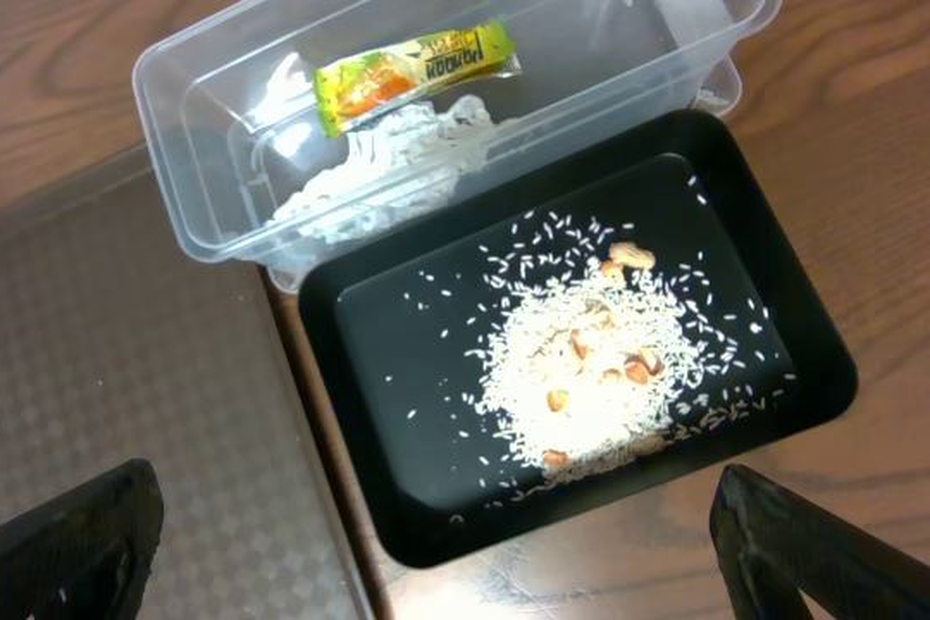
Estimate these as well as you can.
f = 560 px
The scene depth at the black tray located at (643, 179) is thirty-six centimetres.
To line the gripper up with the black tray located at (643, 179), it needs to move thirteen centimetres to the right.
